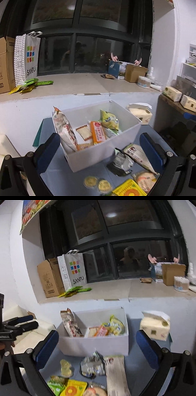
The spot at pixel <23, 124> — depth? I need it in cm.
43.7

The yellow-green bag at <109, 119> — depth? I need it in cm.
39.0

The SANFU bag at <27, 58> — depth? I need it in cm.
55.9

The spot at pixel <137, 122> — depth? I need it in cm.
34.1

